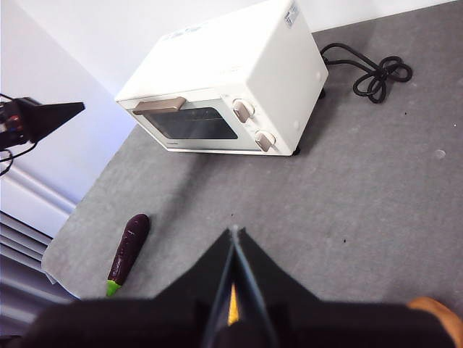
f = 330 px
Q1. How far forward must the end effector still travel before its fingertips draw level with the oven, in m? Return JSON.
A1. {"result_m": 0.36}

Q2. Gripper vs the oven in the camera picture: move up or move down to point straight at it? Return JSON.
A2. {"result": "up"}

